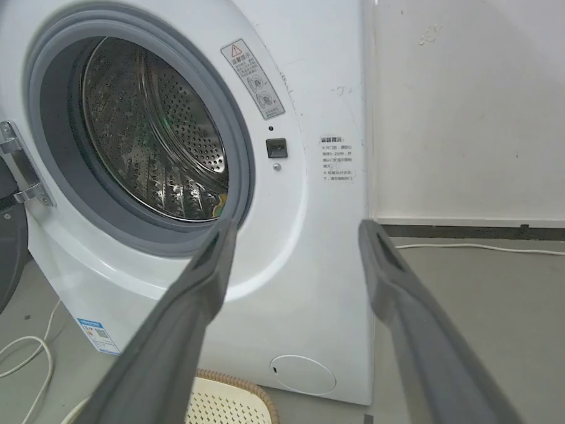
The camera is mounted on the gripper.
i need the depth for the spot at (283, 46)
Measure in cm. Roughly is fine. 27 centimetres.
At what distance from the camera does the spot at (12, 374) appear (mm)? 723 millimetres.
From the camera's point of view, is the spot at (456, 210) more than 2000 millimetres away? No.
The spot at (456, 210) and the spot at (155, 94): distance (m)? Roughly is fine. 0.79 metres.
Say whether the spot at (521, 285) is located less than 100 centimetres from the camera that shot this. Yes.
